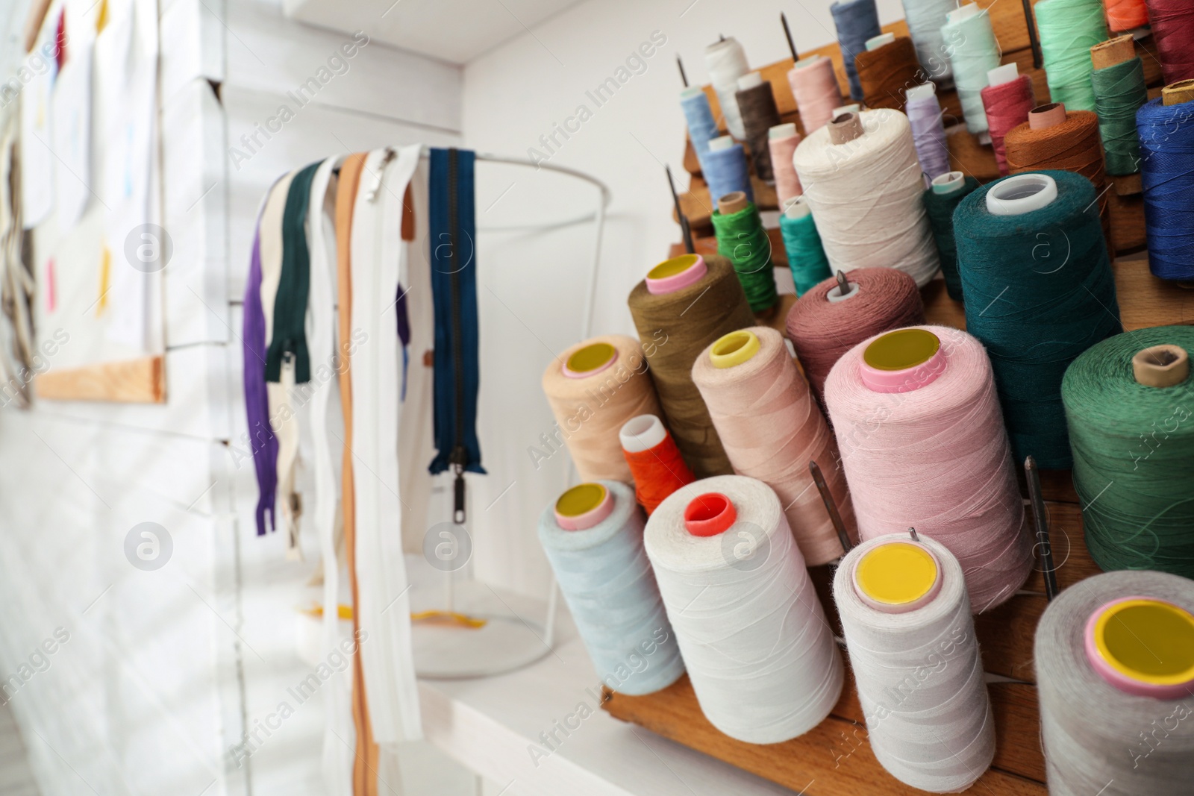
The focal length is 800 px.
Planning a pinch grasp on the metal spindle pin at <1042, 525>: how wide is it?
0.2 in
Tell me the width of the coral thread spool at <652, 461> in the real world.
1.1 in
The brown thread spool at <682, 348> or the pink spool cap at <901, 360>: which one is nearer the camera?
the pink spool cap
